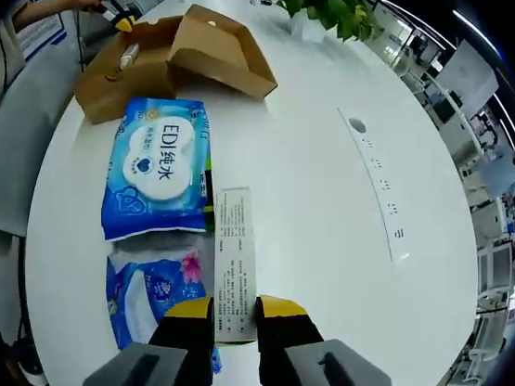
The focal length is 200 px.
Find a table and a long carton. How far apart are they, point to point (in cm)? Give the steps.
Table: at (328, 197), depth ≈ 23.5 cm
Long carton: at (235, 262), depth ≈ 12.3 cm
Offset across the image ≈ 13.1 cm
Depth offset = 23.5 - 12.3 = 11.2 cm
Total distance = √(offset across the image² + depth offset²) = √(13.1² + 11.2²) = 17.2 cm
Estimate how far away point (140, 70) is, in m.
0.181
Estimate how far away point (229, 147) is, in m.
0.246
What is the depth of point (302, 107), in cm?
29.0
